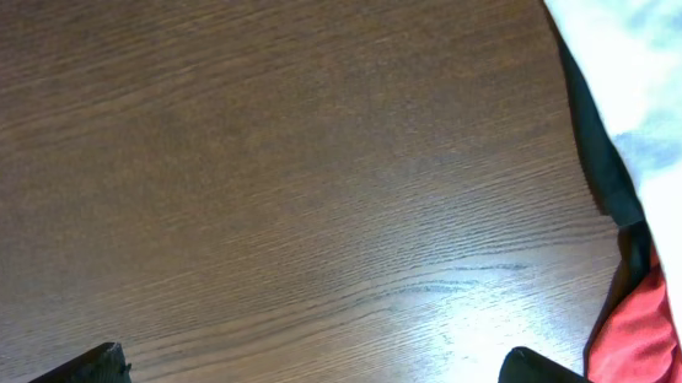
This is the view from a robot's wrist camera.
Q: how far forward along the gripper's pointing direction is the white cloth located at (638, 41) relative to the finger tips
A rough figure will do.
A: Roughly 17cm ahead of the tips.
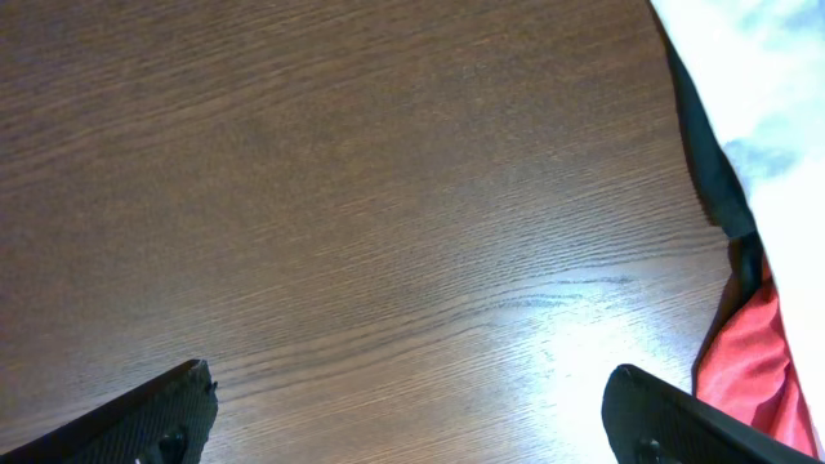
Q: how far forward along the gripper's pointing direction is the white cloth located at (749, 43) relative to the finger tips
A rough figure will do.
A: Roughly 17cm ahead of the tips.
